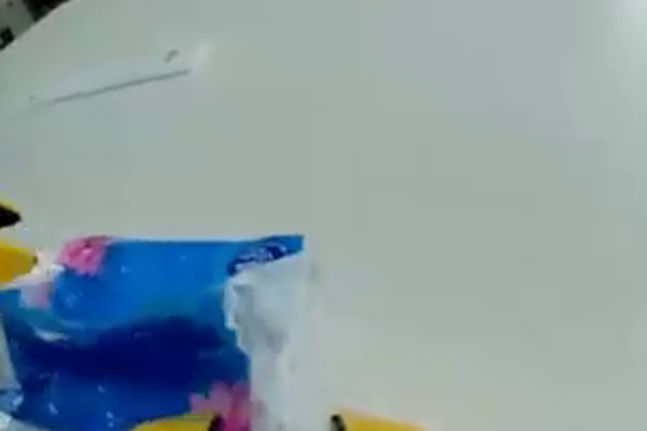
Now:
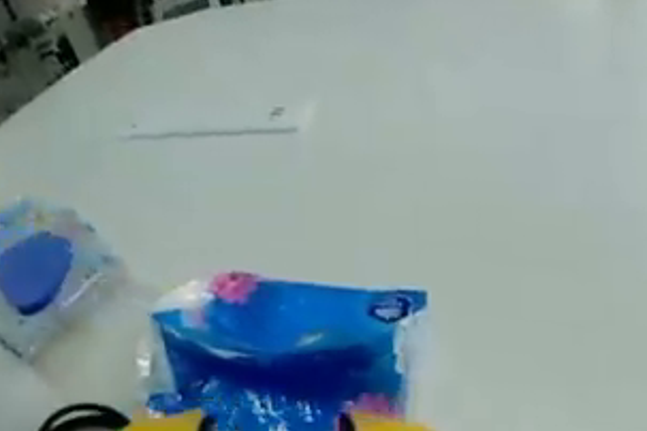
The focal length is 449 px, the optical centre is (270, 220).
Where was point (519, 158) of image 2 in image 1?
[444, 67]
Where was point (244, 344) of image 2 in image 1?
[75, 323]
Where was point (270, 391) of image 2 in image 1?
[105, 376]
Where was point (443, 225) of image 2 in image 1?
[343, 151]
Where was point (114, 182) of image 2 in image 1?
[7, 158]
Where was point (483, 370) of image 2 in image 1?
[393, 340]
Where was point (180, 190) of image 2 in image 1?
[64, 155]
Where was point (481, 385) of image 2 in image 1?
[391, 362]
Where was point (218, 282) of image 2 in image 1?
[71, 251]
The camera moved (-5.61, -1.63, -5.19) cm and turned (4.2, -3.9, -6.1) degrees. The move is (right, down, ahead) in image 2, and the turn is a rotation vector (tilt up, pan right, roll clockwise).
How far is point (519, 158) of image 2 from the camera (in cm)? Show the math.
Match in image 1: (444, 67)
Lens distortion: too large to triangulate
Depth by eye ~ 29.7 cm
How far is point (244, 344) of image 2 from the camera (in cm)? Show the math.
Match in image 1: (75, 323)
Lens distortion: too large to triangulate
Depth by eye ~ 20.9 cm
